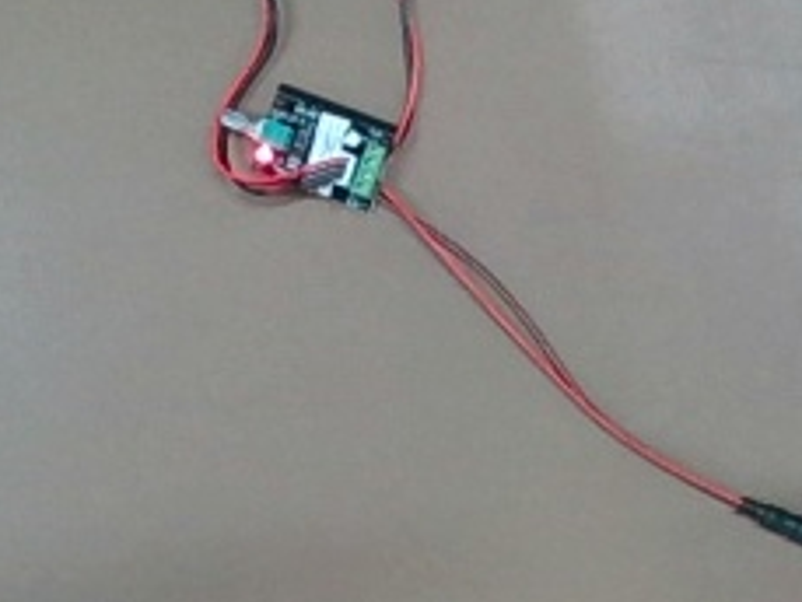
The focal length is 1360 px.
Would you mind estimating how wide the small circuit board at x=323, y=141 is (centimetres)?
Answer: 3.5 centimetres
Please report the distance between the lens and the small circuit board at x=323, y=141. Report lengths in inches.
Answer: 20.6 inches
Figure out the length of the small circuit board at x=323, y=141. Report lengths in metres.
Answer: 0.050 metres
